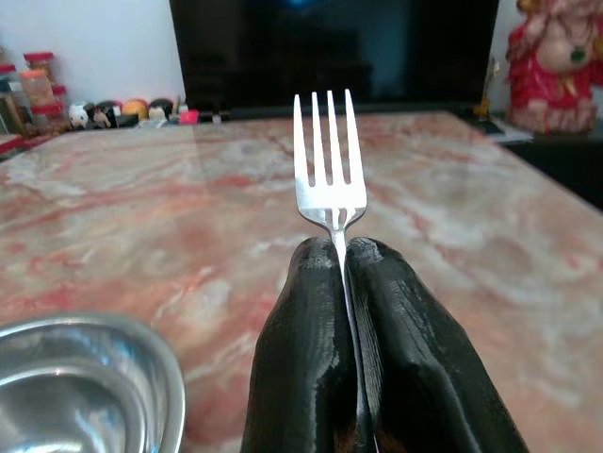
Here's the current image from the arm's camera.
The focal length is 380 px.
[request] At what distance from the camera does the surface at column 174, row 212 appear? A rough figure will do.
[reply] About 18 in from the camera.
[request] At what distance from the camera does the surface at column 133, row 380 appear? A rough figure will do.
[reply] About 7 in from the camera.
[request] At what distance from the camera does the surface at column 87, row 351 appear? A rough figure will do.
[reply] About 8 in from the camera.
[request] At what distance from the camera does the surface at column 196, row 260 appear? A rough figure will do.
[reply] About 14 in from the camera.
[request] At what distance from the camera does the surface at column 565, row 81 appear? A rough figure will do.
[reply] About 47 in from the camera.
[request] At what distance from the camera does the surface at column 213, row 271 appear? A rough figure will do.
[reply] About 13 in from the camera.
